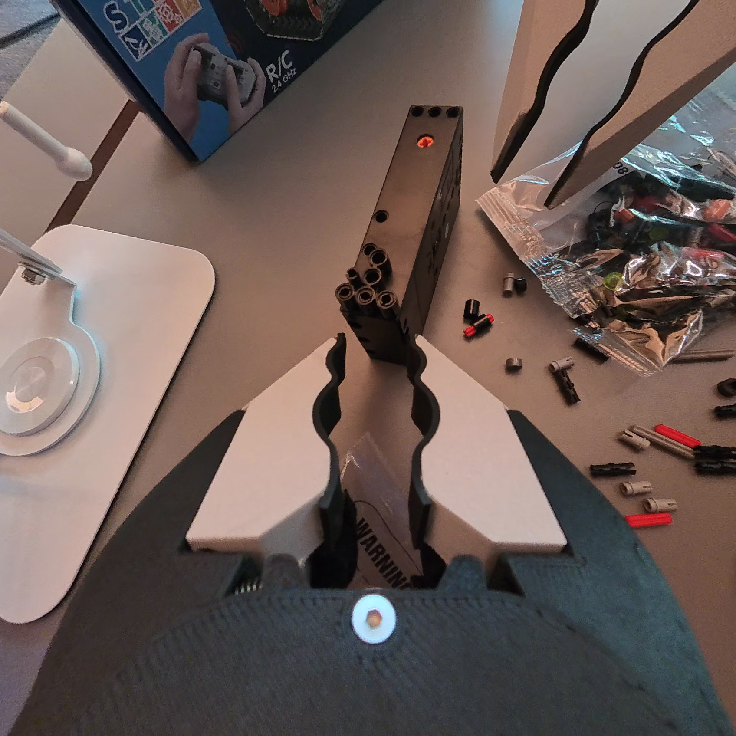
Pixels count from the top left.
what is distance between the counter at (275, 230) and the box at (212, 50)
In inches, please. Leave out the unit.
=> 4.4
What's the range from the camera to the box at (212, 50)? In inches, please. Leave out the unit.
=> 8.7
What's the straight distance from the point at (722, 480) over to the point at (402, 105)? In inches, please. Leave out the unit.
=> 10.8
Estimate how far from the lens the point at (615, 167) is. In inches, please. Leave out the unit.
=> 6.9
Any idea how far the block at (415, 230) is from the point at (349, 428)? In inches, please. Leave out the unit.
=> 3.9
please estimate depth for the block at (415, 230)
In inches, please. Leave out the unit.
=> 5.5
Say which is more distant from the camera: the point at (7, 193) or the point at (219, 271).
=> point at (7, 193)
